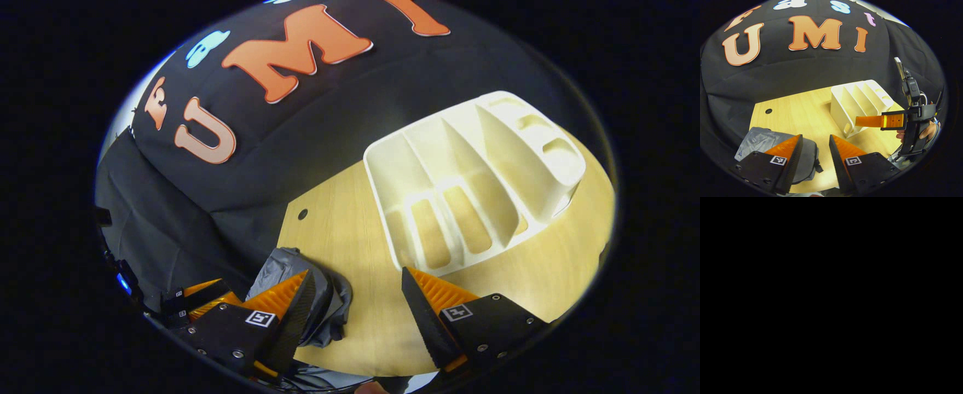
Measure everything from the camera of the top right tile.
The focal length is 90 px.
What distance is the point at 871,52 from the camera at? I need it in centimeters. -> Approximately 71cm
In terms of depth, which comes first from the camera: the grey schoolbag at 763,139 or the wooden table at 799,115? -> The grey schoolbag
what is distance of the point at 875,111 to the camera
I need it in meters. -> Approximately 0.40m
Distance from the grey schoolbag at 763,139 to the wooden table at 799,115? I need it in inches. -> Approximately 11in
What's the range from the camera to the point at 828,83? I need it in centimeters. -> Approximately 77cm
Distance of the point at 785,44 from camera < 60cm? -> Yes
